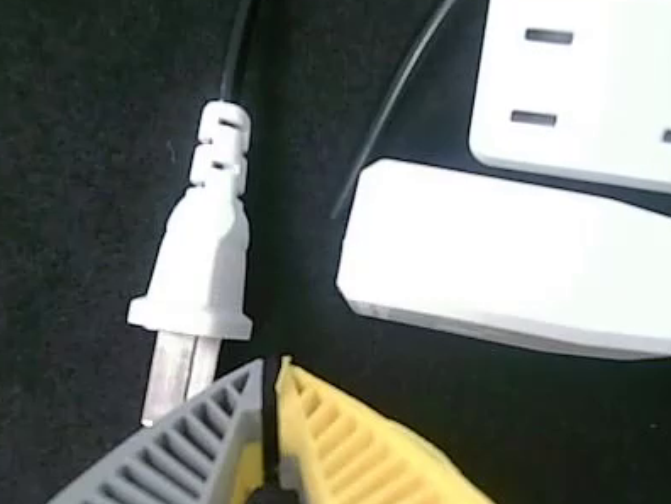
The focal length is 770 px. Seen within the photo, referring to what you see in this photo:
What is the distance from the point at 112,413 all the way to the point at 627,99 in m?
0.10

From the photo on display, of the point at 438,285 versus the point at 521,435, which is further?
the point at 521,435

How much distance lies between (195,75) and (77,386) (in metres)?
0.06

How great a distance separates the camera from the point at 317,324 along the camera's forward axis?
13.8 cm

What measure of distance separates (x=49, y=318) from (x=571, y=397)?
94 mm

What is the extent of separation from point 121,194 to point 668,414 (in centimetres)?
10.4

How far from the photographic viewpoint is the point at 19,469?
0.14 meters

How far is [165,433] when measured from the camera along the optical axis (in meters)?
0.11

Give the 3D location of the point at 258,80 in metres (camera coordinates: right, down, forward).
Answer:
(-0.014, -0.032, 0.143)

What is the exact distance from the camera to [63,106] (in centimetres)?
14.4

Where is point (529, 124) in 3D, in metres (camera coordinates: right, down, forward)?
(0.029, -0.019, 0.116)

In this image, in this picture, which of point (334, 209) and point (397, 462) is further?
point (334, 209)

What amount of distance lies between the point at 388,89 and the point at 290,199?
0.03m

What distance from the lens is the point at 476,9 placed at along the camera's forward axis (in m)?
0.14

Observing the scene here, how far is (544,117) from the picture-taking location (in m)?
0.12

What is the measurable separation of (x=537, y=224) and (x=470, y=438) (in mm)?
46

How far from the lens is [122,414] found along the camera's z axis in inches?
5.43

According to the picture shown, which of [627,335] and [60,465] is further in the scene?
[60,465]

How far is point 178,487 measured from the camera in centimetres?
9.8

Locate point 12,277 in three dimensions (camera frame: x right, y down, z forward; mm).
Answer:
(-60, 5, 142)

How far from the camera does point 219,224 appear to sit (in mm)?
123
